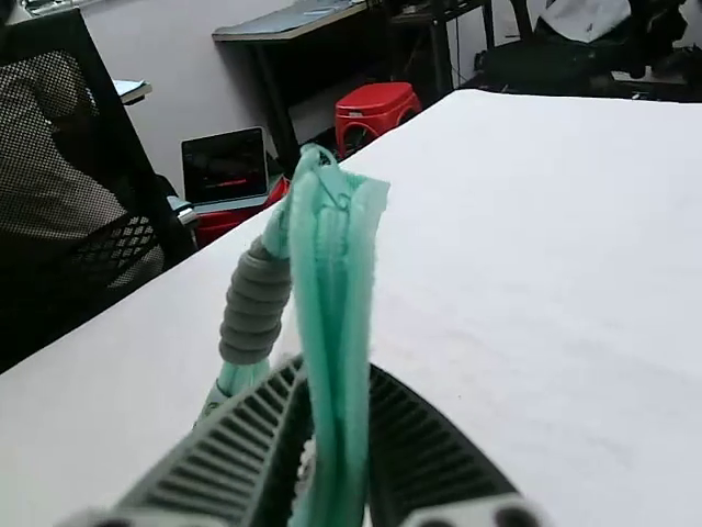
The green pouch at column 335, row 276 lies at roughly 9.9 cm from the camera.
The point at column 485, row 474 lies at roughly 8.7 cm from the camera.
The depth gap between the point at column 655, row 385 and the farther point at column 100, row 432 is 6.2 cm.
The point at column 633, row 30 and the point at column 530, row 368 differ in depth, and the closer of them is the point at column 530, row 368.
